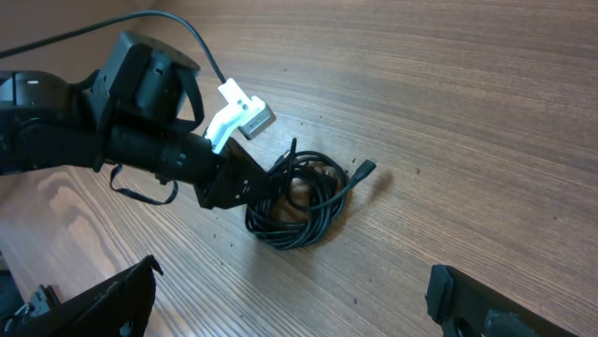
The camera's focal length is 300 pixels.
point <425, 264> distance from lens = 31.2cm
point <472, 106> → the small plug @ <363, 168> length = 15.5cm
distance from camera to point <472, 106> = 36.2cm
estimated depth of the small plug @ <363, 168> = 35.0cm
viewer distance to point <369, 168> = 34.9cm
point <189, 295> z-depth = 41.4cm
